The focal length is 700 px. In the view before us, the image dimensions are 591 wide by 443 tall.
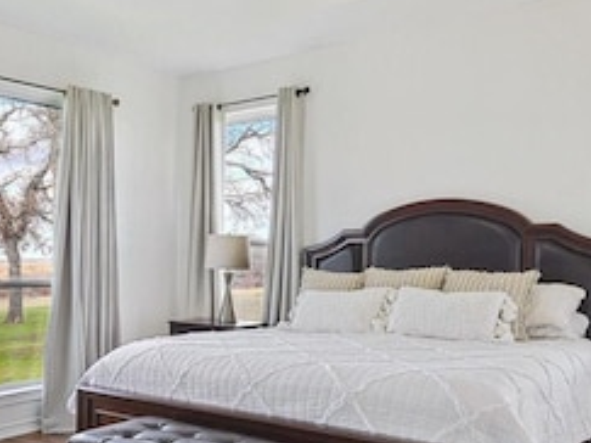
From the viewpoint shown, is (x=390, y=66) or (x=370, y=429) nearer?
(x=370, y=429)

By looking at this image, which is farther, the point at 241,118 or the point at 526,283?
the point at 241,118

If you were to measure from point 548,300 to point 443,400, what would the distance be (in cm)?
188

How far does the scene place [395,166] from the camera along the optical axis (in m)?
5.11

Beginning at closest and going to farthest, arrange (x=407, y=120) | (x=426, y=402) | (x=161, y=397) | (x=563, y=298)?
(x=426, y=402), (x=161, y=397), (x=563, y=298), (x=407, y=120)

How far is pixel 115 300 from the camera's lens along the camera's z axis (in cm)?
523

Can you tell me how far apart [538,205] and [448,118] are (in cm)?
84

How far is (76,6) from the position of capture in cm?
450

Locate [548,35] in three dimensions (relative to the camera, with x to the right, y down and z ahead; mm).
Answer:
(1513, -1114, 4650)

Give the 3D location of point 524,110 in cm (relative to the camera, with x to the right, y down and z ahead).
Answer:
(140, -67, 469)

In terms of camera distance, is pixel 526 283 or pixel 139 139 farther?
pixel 139 139

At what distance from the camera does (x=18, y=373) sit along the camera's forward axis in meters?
4.84

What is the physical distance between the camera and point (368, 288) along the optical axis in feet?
14.8

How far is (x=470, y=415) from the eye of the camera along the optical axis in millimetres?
2392

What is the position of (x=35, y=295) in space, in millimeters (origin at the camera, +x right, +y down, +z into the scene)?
(-1933, 553, 4991)

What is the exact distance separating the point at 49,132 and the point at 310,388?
3351 mm

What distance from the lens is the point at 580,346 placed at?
3.77m

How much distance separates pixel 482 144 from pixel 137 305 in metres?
2.88

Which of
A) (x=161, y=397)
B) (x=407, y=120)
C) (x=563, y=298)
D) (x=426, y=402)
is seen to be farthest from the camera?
(x=407, y=120)

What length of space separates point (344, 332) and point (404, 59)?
2.11m

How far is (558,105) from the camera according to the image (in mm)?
4591

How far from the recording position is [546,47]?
4.65 metres

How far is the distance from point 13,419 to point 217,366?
8.11 ft
